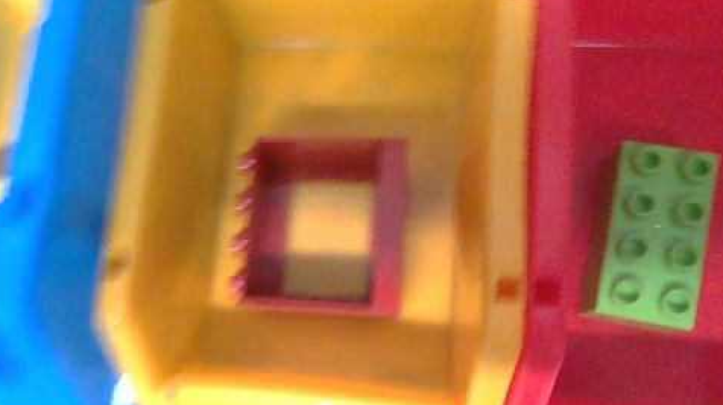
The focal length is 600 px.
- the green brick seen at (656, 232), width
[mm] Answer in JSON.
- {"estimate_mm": 32}
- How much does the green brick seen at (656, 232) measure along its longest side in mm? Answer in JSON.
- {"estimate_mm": 64}
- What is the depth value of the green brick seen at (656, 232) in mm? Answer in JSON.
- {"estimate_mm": 205}
